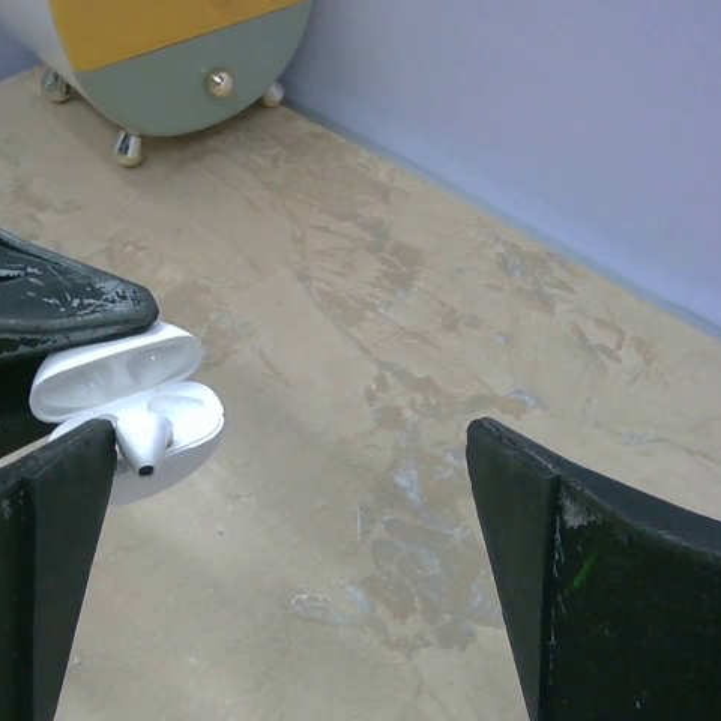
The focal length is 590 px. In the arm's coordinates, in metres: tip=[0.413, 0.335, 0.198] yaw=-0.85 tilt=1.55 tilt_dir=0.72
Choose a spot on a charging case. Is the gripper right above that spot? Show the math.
Charging case: pixel (110, 379)
Spot straight below the gripper: (279, 623)
Error right in the picture ≈ -0.048 m
Error up in the picture ≈ 0.014 m
Picture right, in the arm's axes = (cos(yaw), sin(yaw)) = (cos(-0.85), sin(-0.85)) = (0.660, -0.751)
Picture up, in the arm's axes = (-sin(yaw), cos(yaw)) = (0.751, 0.660)
Move = error right × picture right + error up × picture up = -0.048 × (0.660, -0.751) + 0.014 × (0.751, 0.660) = (-0.021, 0.045) m
New position = tip + move = (0.413, 0.335) + (-0.021, 0.045) = (0.392, 0.380) m
Distance to move = √((-0.021)² + 0.045²) = 0.050 m
Lined up (within 0.02 m)? 0.050 ≥ 0.02, so no
